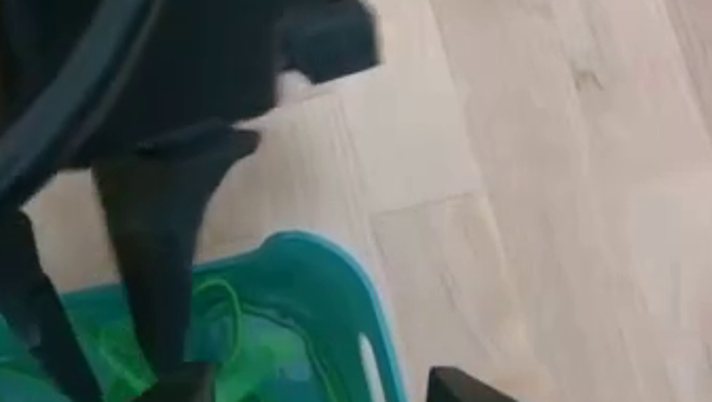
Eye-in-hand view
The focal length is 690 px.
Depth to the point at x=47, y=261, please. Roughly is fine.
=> Its depth is about 0.24 m.
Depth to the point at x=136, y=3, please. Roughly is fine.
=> Its depth is about 0.09 m.
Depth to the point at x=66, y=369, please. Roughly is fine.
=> Its depth is about 0.17 m.
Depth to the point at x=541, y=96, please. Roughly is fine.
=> Its depth is about 0.29 m.
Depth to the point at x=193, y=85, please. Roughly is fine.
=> Its depth is about 0.12 m.
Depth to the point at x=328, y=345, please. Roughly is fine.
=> Its depth is about 0.24 m.
